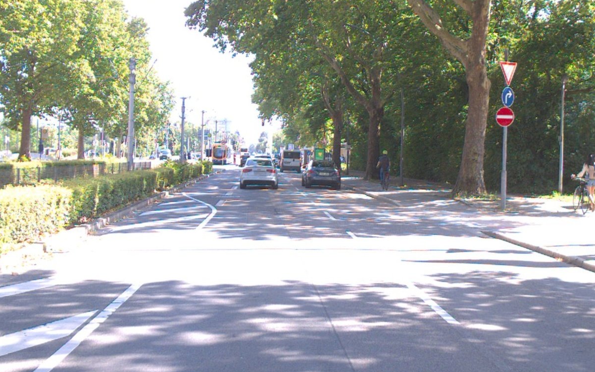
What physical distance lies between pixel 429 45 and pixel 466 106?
4.01 metres

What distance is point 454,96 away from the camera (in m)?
41.1

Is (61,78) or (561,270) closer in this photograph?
(561,270)

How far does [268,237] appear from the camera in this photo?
1550 centimetres

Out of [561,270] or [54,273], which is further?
[561,270]

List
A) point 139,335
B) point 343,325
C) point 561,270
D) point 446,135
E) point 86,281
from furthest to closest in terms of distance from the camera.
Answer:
point 446,135 > point 561,270 > point 86,281 > point 343,325 > point 139,335

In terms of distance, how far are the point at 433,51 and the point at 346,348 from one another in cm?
3436

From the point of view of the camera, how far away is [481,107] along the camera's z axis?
2969 cm

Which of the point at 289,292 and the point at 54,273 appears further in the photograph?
the point at 54,273

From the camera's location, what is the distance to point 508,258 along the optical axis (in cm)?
1347

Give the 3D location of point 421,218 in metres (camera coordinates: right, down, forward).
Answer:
(3.36, 0.83, 21.71)

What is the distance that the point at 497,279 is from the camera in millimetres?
10946

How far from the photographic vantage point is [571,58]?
31566mm

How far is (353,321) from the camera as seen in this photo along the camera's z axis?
7.62 metres

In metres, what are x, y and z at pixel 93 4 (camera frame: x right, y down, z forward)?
(-18.52, -15.69, 71.95)

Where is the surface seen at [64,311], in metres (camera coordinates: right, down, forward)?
(-2.32, 1.18, 7.97)

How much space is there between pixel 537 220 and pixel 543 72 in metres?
13.1

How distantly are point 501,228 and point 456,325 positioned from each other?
39.9ft

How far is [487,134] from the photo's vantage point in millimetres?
36780

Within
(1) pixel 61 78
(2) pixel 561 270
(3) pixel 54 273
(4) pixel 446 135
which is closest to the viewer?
(3) pixel 54 273

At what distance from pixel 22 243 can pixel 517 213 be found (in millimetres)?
16341

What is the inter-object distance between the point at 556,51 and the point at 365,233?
737 inches

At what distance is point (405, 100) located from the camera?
145ft
